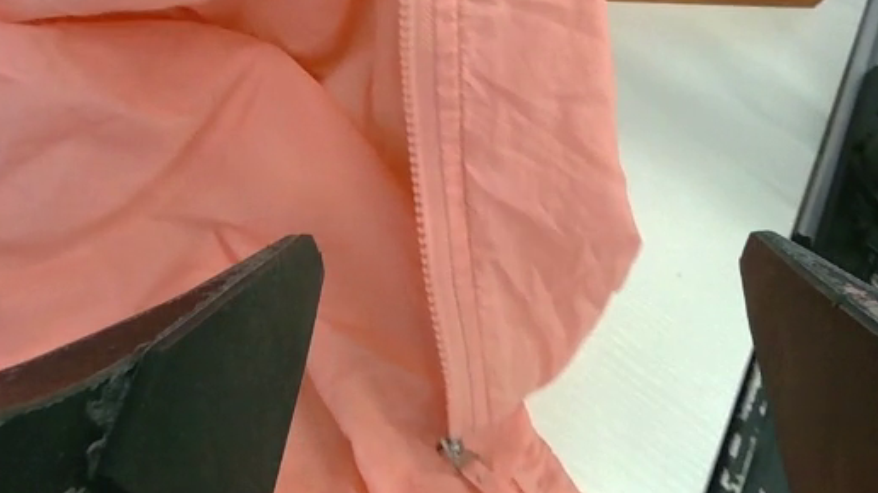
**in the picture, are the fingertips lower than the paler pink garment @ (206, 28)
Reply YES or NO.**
YES.

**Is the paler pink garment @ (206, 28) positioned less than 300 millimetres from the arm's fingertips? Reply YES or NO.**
YES.

